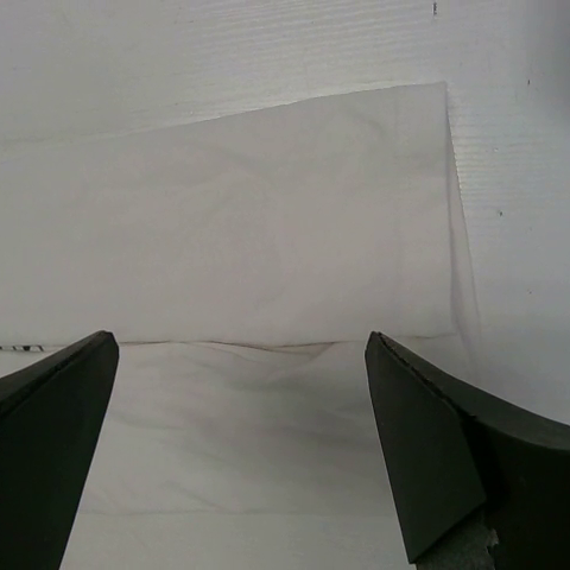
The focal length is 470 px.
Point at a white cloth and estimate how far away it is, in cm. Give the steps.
Pixel: (290, 225)
Opposite edges: (162, 129), (169, 340)
Span in pixels = √((169 − 162)² + (340 − 129)²) = 211 px
True span ≈ 12.6 cm
Distance = focal length × true span / span in pixels = 470 × 12.6 / 211 = 28.1 cm
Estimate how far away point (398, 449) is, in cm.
11.9
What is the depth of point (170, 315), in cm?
28.4
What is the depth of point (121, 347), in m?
0.29
